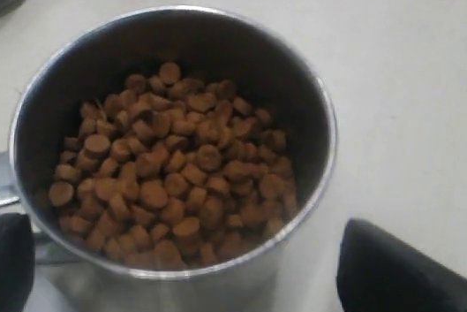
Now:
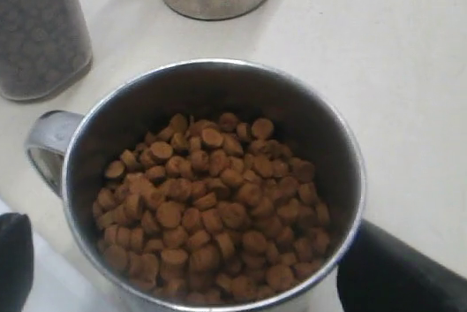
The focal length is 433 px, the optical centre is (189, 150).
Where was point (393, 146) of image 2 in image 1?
hidden
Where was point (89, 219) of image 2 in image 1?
moved
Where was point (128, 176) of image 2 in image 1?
moved
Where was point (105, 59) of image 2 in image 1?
out of view
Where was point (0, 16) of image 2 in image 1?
out of view
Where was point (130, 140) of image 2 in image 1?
moved
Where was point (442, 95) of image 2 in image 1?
[372, 50]
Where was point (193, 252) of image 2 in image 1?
moved
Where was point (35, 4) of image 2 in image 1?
out of view
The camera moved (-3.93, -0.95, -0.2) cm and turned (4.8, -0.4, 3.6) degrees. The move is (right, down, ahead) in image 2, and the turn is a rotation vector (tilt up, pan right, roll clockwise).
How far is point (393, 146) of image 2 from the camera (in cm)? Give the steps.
In image 1: hidden, so can't triangulate
Estimated depth ≈ 21.2 cm
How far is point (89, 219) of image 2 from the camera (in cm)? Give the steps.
In image 1: it moved, so can't triangulate
Estimated depth ≈ 12.7 cm
